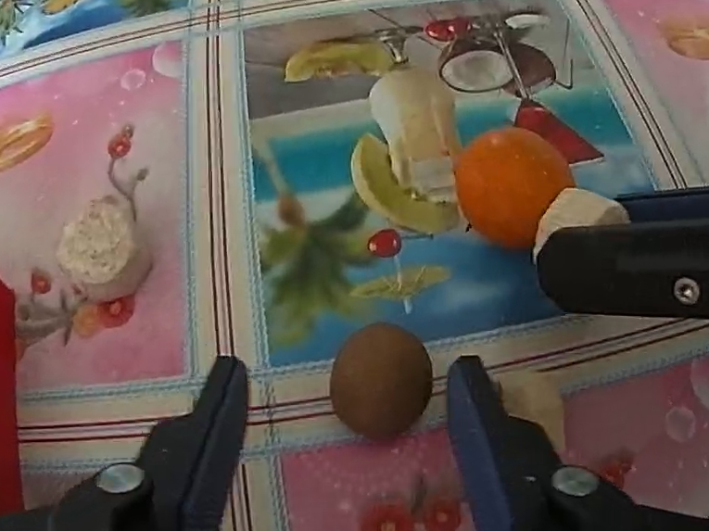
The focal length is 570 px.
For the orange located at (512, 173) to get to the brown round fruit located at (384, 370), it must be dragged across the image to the left.
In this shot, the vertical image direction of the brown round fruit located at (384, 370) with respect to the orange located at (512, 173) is down.
